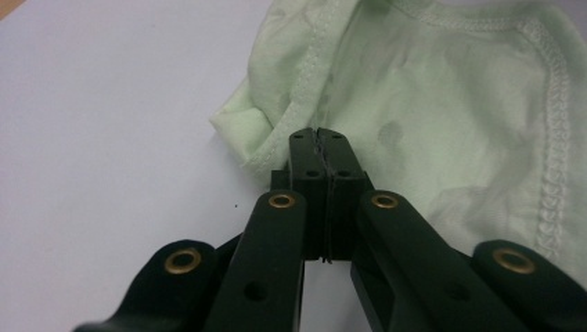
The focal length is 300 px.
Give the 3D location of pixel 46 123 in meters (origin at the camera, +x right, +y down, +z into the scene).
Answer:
(-0.135, -0.023, 0.163)

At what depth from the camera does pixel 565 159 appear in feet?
0.313

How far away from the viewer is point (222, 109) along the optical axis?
0.125 m

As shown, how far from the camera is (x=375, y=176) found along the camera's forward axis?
0.106 metres

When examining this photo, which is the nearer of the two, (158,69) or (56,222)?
(56,222)

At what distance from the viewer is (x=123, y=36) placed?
0.187 metres

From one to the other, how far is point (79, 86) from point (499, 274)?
0.211 meters

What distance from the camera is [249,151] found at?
111 millimetres

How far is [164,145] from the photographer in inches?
5.56

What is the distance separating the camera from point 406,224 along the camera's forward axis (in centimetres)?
6.6

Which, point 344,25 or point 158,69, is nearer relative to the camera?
point 344,25

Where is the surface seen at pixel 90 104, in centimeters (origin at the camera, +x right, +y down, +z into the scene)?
(-11.1, -3.4, 16.4)

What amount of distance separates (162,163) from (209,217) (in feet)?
0.124

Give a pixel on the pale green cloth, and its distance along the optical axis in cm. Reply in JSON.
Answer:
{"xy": [443, 109], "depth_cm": 11.6}

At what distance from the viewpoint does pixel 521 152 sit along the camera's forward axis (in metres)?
0.100

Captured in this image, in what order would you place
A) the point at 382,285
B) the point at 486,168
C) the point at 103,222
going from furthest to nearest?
the point at 103,222 → the point at 486,168 → the point at 382,285

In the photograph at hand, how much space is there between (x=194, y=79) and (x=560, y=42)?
0.161m
